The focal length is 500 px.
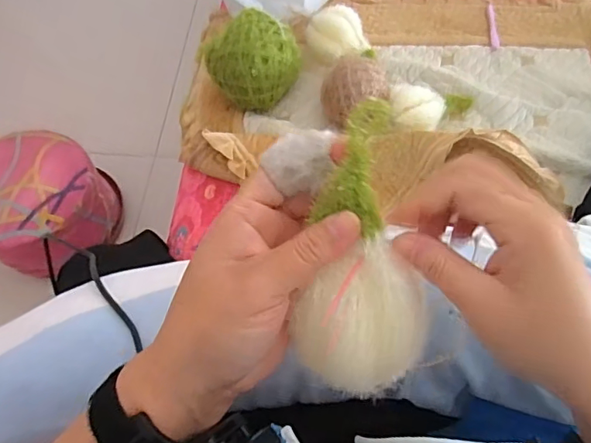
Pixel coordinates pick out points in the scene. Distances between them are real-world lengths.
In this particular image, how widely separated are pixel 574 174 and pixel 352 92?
1.144ft

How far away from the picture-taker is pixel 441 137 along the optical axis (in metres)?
0.631

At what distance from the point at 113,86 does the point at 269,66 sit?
1.821 m

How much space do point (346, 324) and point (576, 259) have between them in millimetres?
115

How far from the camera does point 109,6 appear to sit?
85.02 inches

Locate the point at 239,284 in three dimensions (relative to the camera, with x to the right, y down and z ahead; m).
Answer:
(-0.025, 0.030, 0.238)

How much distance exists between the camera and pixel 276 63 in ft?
2.237

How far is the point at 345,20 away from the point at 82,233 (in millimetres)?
719

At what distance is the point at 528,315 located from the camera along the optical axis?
0.219 meters

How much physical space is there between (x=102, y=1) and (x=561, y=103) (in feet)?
6.563

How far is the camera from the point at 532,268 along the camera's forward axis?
21.9 centimetres

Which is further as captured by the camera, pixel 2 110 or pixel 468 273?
pixel 2 110

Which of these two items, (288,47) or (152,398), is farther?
(288,47)

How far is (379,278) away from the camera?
25.1 centimetres

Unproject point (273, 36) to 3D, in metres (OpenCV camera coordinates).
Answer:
(-0.028, -0.253, 0.679)

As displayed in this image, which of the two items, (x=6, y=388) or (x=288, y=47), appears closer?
(x=6, y=388)

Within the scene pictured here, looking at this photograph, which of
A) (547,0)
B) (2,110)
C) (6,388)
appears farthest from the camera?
(2,110)

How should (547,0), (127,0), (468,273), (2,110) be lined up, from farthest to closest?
(127,0)
(2,110)
(547,0)
(468,273)

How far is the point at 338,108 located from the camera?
684mm

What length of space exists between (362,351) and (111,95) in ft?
7.535

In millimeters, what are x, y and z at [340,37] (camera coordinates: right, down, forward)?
(67, -272, 723)

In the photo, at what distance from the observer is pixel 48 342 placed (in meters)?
0.415

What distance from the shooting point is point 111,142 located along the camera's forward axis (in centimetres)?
235.3
